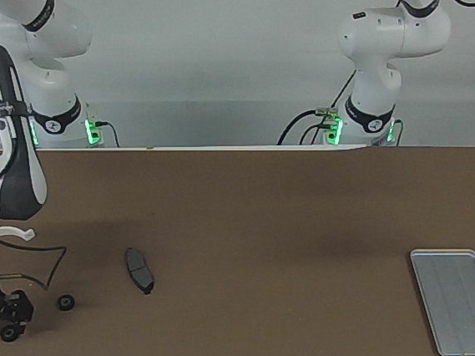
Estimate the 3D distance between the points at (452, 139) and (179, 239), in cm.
153.4
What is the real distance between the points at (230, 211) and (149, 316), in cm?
31.0
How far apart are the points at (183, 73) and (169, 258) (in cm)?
98.2
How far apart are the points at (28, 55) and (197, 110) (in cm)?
88.8
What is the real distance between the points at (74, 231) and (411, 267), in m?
0.707
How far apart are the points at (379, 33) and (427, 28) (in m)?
0.104
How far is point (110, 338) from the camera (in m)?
0.949
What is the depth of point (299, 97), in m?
1.917
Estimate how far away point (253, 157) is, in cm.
123.9
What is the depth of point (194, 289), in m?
1.014
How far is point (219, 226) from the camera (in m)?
1.110
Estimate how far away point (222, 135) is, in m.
2.043
